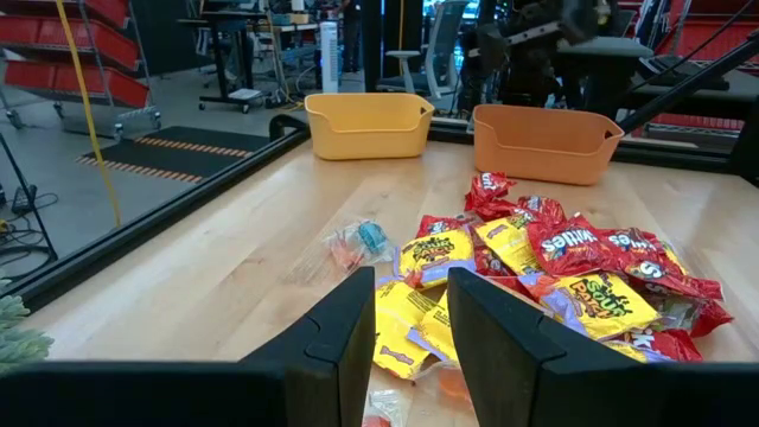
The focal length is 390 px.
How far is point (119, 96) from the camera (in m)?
3.196
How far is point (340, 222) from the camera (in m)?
0.441
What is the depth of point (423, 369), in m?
0.260
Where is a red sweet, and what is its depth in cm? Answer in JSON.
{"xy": [575, 253], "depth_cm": 31.1}
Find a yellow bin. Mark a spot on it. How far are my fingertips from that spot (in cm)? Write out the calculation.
Where the fingertips would meet: pixel (418, 284), depth ≈ 11.0 cm
Yellow bin: pixel (377, 134), depth ≈ 59.4 cm
Ahead = object depth - fingertip depth = 59.4 - 11.0 = 48.4 cm
Right of the fingertips ≈ -1.8 cm
Down from the fingertips ≈ -14.7 cm
Straight-line distance = sqrt(ahead^2 + right^2 + down^2) = sqrt(48.4^2 + (-1.8)^2 + (-14.7)^2) = 50.6 cm
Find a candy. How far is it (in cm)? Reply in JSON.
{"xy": [401, 304], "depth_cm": 29.8}
